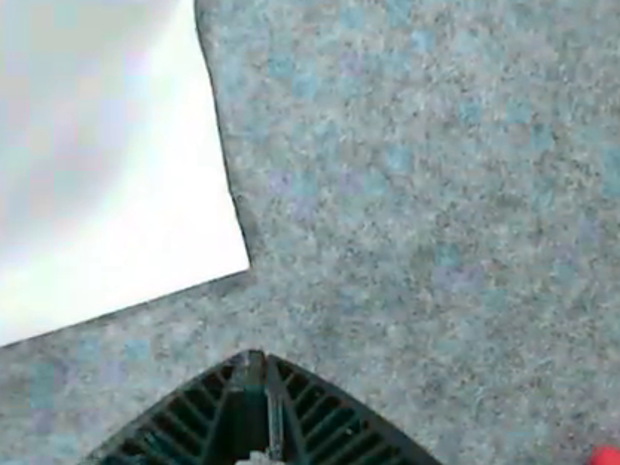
the point at column 137, row 401 camera depth: 143 millimetres
the white shirt at column 5, row 132 camera depth: 141 millimetres
the point at column 30, row 233 camera depth: 141 millimetres
the point at column 43, row 265 camera depth: 140 millimetres
the point at column 61, row 357 camera depth: 142 millimetres
the point at column 109, row 165 camera depth: 142 millimetres
the point at column 598, row 449 distance from lens: 151 millimetres
lens-to-point at column 210, row 198 distance: 142 millimetres
